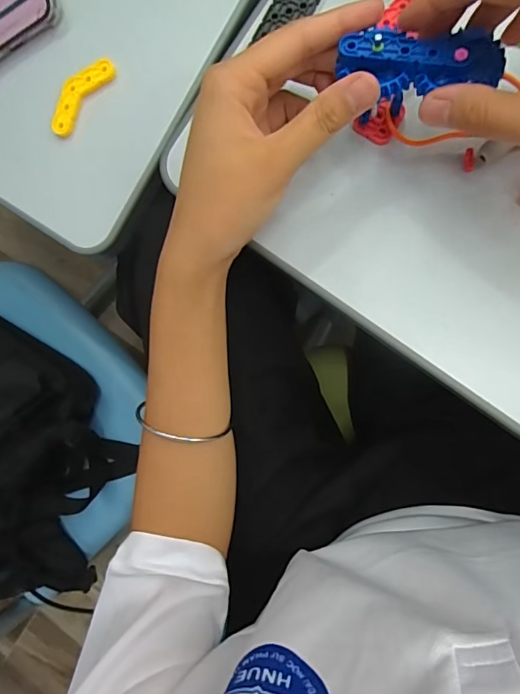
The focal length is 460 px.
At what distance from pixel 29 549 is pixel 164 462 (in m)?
0.431

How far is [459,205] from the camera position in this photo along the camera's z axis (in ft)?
0.886

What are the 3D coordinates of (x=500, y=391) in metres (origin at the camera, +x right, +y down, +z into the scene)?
(0.141, 0.026, 0.269)

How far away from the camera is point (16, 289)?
0.633 m

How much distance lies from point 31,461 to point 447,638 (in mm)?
438

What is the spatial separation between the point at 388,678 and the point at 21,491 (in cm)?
42.3

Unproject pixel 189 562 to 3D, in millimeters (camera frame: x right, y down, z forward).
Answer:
(-47, 144, 308)

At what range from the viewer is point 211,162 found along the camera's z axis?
0.742ft

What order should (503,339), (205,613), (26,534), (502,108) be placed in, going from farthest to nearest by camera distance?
(26,534), (205,613), (503,339), (502,108)

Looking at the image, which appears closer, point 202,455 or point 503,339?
point 503,339

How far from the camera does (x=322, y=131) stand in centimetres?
22.4

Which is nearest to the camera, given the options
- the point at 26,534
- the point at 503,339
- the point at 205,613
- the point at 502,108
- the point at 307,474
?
the point at 502,108

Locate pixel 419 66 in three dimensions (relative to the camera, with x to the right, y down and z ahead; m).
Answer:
(0.076, -0.133, 0.217)

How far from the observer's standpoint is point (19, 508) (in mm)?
496

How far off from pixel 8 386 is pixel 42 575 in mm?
289

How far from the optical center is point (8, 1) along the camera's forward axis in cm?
30.3

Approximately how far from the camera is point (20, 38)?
1.034 feet

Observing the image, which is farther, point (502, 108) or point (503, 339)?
point (503, 339)

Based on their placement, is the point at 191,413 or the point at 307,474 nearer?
the point at 191,413

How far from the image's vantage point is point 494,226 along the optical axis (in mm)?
267

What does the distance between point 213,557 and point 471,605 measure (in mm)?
163

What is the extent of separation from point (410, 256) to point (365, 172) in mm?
58

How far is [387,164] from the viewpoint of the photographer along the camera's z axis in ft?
0.910
